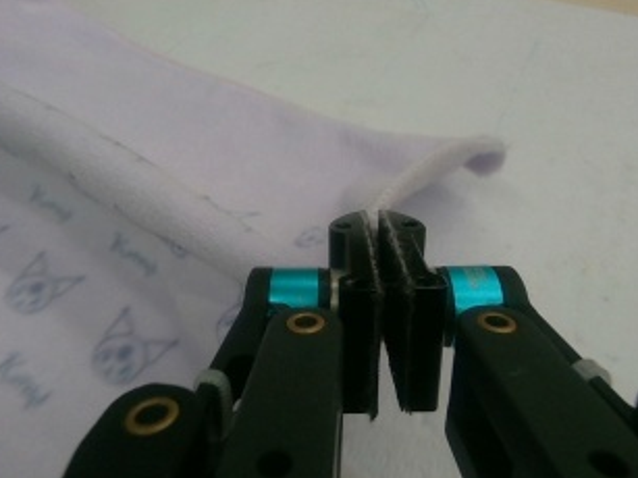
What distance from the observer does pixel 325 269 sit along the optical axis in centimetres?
8.7

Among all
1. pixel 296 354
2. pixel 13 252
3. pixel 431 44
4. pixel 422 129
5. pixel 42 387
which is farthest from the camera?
pixel 431 44

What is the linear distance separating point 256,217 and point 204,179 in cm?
3.4

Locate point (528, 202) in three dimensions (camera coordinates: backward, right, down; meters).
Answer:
(-0.198, 0.093, -0.016)

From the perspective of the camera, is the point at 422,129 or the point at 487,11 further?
the point at 487,11

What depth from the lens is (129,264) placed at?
0.585 feet

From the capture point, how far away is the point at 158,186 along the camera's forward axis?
0.499 feet

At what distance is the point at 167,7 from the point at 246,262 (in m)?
0.272

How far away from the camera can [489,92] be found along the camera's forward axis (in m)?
0.243

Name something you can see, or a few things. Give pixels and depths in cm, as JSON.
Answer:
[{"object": "cloth", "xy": [96, 142], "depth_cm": 16.6}]

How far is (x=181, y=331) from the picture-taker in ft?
0.530

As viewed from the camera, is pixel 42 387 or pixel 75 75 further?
pixel 75 75

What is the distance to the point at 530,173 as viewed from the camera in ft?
0.679

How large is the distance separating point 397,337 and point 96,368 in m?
0.122

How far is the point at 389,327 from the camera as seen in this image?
88mm

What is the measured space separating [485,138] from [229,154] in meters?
0.119

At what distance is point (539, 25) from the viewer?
0.910 feet

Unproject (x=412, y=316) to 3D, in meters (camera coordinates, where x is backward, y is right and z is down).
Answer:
(-0.079, 0.016, 0.014)
